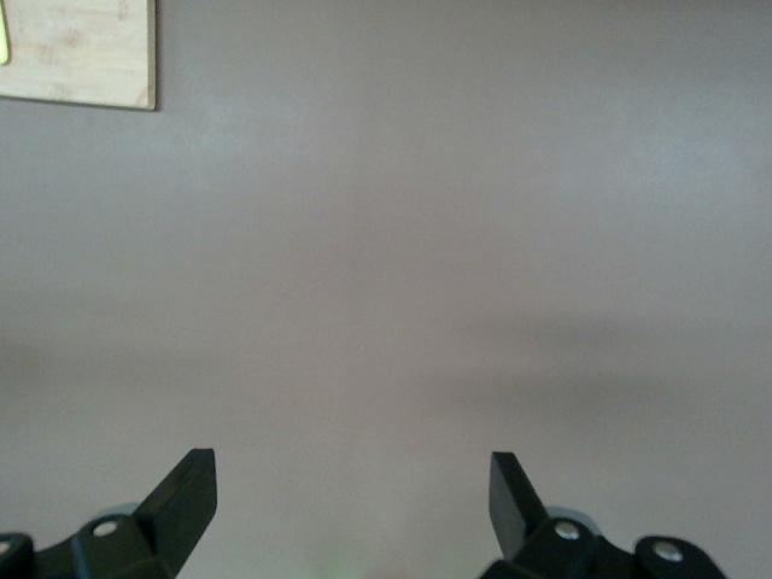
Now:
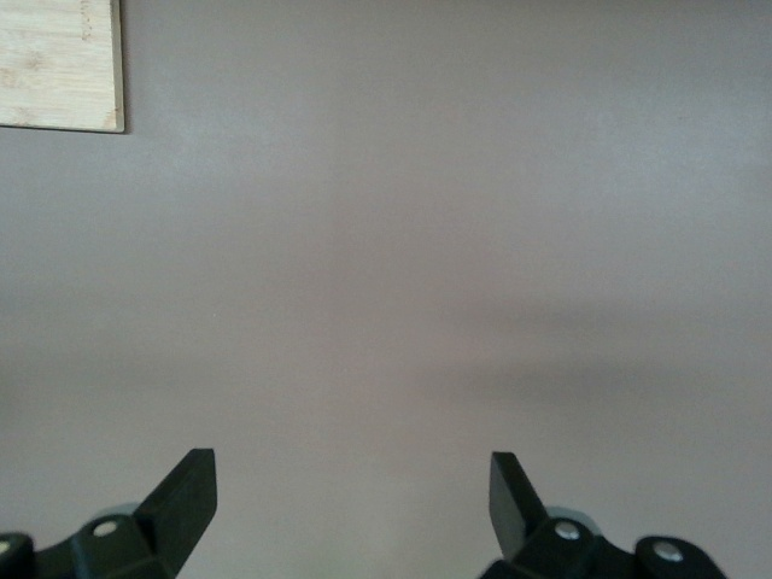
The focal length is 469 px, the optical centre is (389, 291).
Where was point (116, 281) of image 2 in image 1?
[141, 255]
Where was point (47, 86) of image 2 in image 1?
[83, 63]
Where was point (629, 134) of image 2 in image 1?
[646, 124]
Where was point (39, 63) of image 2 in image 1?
[76, 40]
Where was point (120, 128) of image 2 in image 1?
[150, 106]
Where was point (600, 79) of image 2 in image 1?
[619, 69]
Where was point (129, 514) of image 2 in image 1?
on the gripper
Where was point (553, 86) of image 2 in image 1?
[573, 75]
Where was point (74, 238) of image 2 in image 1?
[102, 212]
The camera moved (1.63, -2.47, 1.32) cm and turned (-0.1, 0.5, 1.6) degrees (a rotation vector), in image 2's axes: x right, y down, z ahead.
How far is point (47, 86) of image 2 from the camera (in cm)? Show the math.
Match in image 1: (83, 63)
Lens distortion: small
With the camera's turn undone = (83, 63) rotated by (0.1, -0.5, -1.6) degrees = (71, 69)
Parallax in x = 71 − 47 = 24 px
Pixels from centre = 71 − 389 = -318 px
Depth = (focal length × move right − pixels from centre × move ahead) / parallax = (469 × 1.63 − (-318) × 1.32) / 24 = (764.47 − (-419.76)) / 24 = 1184.23 / 24 = 49.3 cm
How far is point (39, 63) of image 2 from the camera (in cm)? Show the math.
Match in image 1: (76, 40)
Lens distortion: small
With the camera's turn undone = (76, 40) rotated by (0.1, -0.5, -1.6) degrees = (63, 46)
Parallax in x = 63 − 39 = 24 px
Pixels from centre = 63 − 389 = -326 px
Depth = (focal length × move right − pixels from centre × move ahead) / parallax = (469 × 1.63 − (-326) × 1.32) / 24 = (764.47 − (-430.32)) / 24 = 1194.79 / 24 = 49.8 cm
